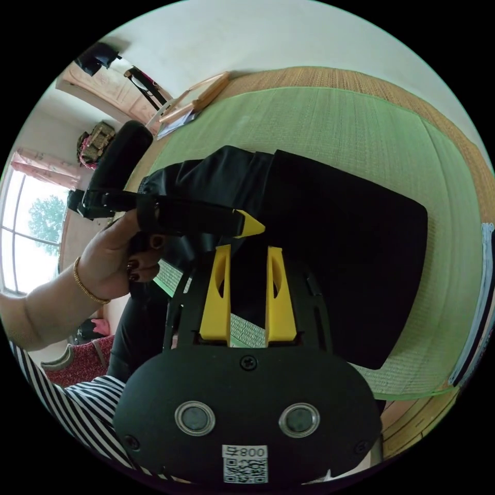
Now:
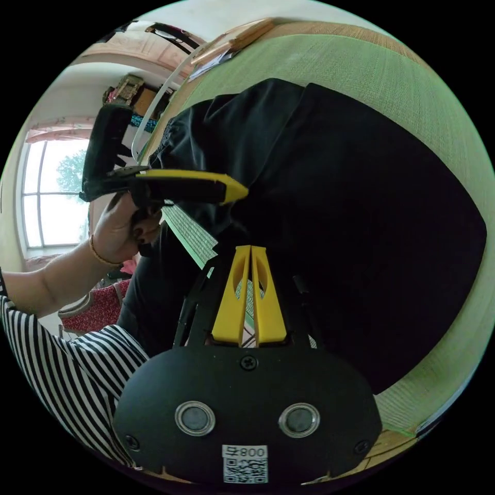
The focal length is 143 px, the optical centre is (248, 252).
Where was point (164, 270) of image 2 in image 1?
[150, 317]
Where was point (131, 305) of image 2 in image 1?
[121, 354]
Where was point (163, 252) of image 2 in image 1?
[147, 301]
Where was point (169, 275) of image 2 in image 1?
[156, 321]
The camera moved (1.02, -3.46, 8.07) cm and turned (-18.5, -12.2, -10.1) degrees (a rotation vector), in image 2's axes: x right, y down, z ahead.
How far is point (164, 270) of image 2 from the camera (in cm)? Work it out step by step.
In image 1: (150, 317)
Lens distortion: too large to triangulate
Depth by eye ≈ 41.1 cm
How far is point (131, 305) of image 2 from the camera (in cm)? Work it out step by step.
In image 1: (121, 354)
Lens distortion: too large to triangulate
Depth by eye ≈ 36.8 cm
